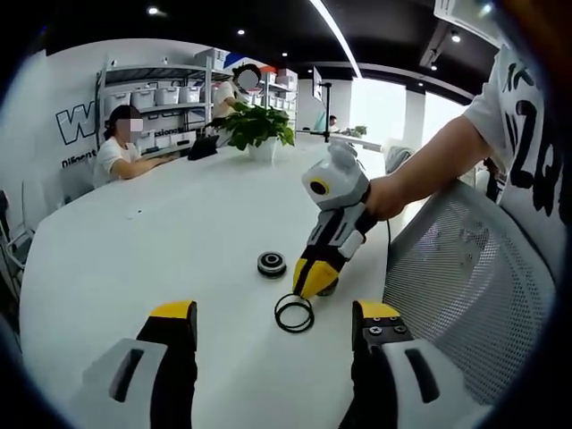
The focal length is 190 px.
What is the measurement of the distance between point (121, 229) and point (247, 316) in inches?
15.73

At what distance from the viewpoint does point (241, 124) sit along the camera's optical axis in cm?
78.9

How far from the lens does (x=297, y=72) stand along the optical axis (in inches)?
169.89

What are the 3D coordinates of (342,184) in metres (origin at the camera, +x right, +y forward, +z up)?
(0.071, 0.218, 0.040)

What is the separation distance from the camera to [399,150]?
0.788 meters

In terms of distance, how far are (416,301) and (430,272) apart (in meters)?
0.049

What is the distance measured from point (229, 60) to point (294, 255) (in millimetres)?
3943

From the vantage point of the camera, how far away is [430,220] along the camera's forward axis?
266 millimetres

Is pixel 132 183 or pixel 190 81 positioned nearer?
pixel 132 183

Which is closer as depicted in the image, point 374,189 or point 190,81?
point 374,189

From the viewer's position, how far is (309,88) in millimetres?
4571

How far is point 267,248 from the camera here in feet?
1.078

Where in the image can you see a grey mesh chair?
[464, 267]

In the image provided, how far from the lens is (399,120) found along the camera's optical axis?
3.913 metres

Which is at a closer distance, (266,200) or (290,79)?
(266,200)

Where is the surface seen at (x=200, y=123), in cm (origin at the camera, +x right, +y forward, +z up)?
(-134.1, 259.5, 152.6)

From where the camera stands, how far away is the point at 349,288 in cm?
25.2

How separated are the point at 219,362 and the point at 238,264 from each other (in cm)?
16.0
